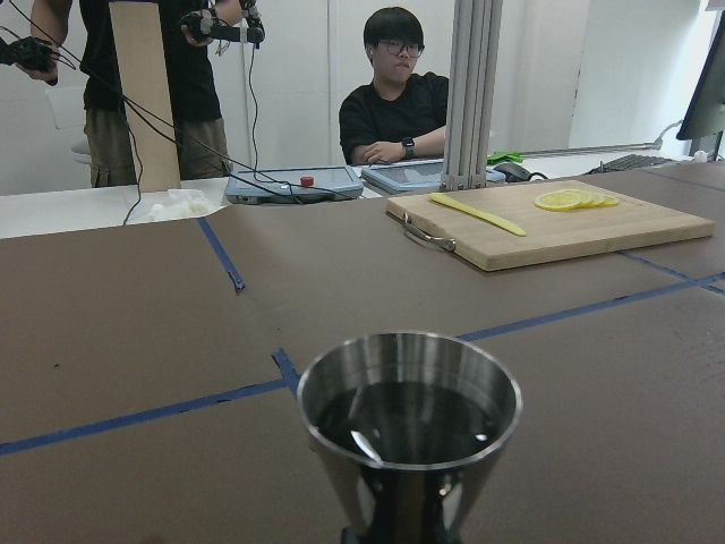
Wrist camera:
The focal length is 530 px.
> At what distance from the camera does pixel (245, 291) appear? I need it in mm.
481 mm or so.
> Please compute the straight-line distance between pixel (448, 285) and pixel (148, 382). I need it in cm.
Around 27.4 cm, point to point.
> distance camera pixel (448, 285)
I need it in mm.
The camera is 498 mm from pixel (448, 285).
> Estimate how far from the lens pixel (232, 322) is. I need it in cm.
That's 42.6 cm.
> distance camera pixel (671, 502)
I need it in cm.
About 25.8 cm from the camera.
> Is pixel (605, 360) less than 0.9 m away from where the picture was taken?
yes
